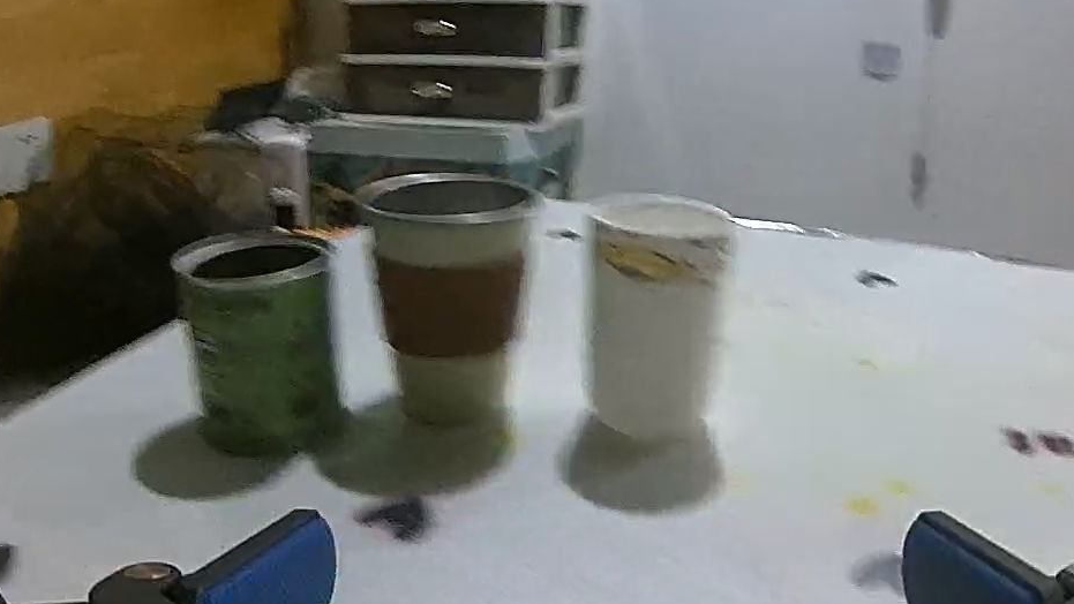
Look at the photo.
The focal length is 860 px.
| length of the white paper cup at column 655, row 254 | 10.6 cm. |
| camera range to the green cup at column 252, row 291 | 32.1 cm. |
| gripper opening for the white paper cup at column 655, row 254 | 5.5 cm. |
